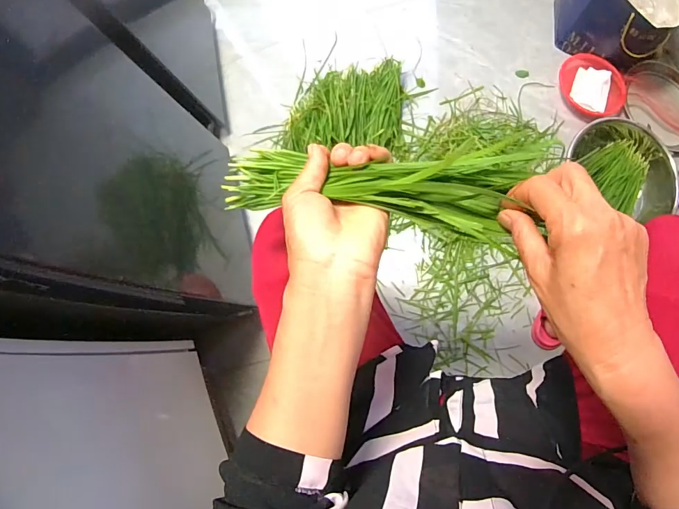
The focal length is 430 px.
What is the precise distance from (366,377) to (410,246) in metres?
0.483

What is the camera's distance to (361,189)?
314 millimetres

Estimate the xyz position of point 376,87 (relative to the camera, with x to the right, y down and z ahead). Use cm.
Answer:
(8.2, -38.5, 94.0)

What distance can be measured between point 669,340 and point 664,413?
235mm

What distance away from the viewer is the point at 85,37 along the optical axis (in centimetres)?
104.6

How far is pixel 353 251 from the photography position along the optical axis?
0.288m

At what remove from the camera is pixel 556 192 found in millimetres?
233

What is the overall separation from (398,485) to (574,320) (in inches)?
7.41

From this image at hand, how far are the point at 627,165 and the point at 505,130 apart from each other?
0.972ft

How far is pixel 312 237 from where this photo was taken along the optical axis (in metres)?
0.290

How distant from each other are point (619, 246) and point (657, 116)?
92.7cm

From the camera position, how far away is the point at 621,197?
75.2cm

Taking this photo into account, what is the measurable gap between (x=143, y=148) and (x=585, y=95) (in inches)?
43.82

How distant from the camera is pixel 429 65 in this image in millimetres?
971

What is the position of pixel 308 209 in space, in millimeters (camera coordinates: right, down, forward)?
(-22, -32, 301)

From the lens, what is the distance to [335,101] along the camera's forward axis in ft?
3.107

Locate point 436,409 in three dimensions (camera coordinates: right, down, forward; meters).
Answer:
(0.102, 0.172, 0.440)

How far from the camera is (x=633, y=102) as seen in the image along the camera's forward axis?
2.724 ft
